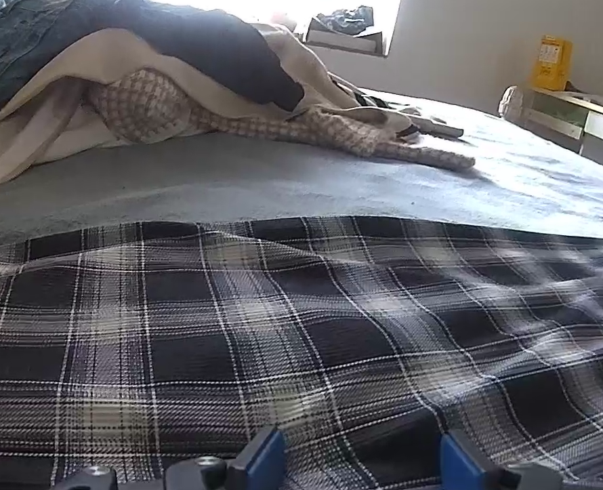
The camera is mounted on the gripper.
The distance between the camera and the spot at (26, 148) comes out to 432 mm.
The depth of the spot at (65, 148) is 473 mm.
Of the spot at (333, 380) and the spot at (526, 318), the camera is closer to the spot at (333, 380).
The spot at (524, 274) sits 293 mm from the camera.
The 3D distance between the spot at (524, 274) and the spot at (517, 77) comes to 2338 mm.
The distance from the camera to the spot at (517, 77) is 2263 mm.
